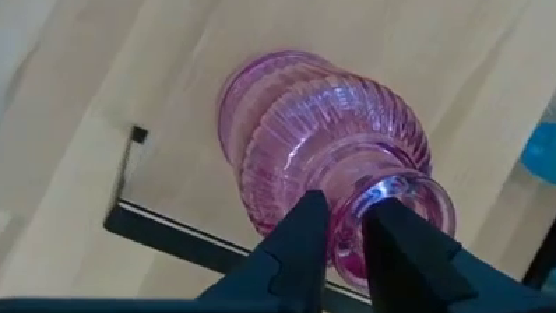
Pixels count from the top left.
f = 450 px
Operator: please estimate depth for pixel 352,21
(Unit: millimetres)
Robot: The depth is 219 millimetres.
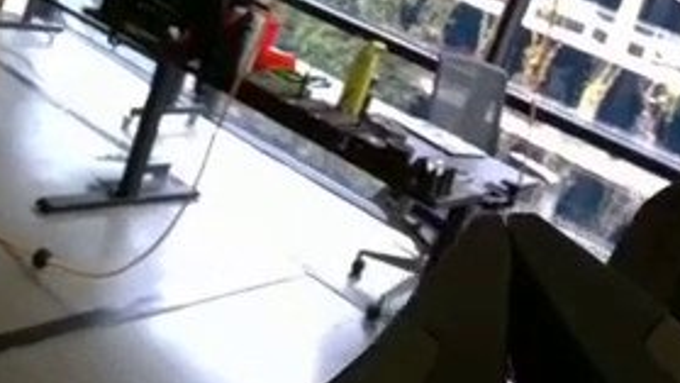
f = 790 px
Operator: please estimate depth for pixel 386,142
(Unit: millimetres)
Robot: The depth is 2286 millimetres.
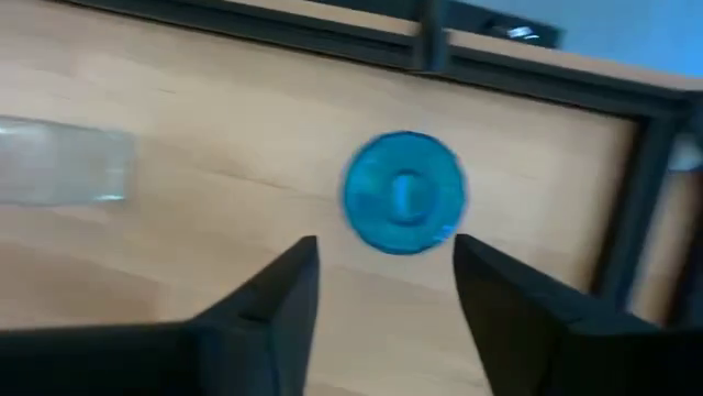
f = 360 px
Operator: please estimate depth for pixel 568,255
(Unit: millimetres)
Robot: The depth is 257 millimetres.
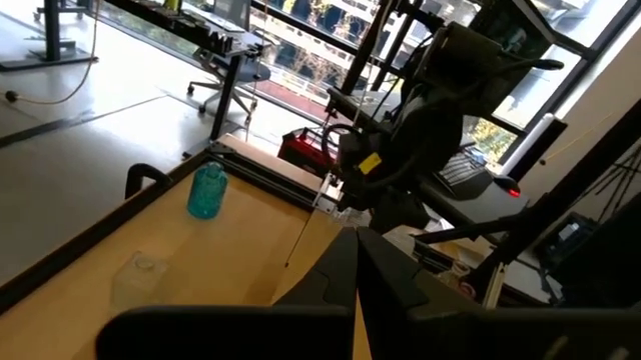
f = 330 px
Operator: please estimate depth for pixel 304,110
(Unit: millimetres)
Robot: The depth is 3502 millimetres.
